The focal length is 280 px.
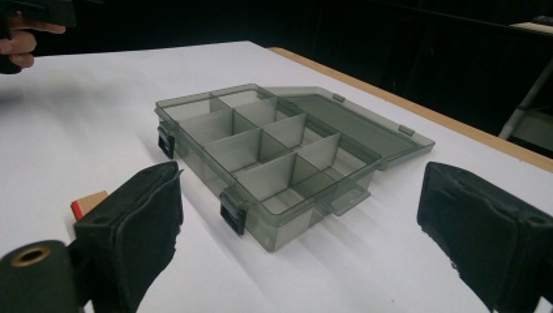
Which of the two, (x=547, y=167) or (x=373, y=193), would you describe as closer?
(x=373, y=193)

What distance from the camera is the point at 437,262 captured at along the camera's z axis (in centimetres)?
22.1

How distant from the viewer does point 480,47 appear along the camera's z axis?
64.06 inches

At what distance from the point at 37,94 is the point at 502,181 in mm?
580

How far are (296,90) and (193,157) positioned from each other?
0.754 ft

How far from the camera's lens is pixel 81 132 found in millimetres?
307

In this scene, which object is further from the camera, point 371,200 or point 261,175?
point 371,200

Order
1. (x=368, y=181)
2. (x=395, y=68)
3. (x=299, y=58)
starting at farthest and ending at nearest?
(x=395, y=68)
(x=299, y=58)
(x=368, y=181)

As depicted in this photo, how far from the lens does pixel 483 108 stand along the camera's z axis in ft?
5.514

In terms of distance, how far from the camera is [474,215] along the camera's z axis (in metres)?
0.071

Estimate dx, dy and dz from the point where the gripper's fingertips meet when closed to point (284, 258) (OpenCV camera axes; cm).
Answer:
(-0.2, 6.9, 9.5)

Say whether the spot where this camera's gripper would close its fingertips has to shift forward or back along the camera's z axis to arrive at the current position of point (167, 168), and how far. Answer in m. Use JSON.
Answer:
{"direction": "back", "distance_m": 0.029}

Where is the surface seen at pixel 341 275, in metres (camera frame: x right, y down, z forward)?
(0.047, 0.086, 0.202)

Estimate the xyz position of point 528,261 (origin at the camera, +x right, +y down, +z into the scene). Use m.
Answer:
(0.054, 0.022, 0.060)

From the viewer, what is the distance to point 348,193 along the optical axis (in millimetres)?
221

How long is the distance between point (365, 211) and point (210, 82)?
1.079 feet

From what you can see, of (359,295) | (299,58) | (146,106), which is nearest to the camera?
(359,295)

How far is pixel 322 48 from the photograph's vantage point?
169.8 cm

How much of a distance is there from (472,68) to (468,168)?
173.1 centimetres

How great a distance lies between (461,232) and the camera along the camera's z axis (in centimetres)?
7.6

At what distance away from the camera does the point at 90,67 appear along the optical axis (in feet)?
1.489

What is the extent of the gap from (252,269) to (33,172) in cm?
21.5

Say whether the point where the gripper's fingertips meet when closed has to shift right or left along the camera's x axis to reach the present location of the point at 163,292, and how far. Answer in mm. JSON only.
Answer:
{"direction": "left", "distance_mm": 79}

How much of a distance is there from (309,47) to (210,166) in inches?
62.43

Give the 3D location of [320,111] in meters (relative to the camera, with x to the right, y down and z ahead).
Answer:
(0.064, -0.065, 0.409)

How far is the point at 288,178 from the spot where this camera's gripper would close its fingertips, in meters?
0.145

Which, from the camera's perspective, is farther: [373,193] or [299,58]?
[299,58]
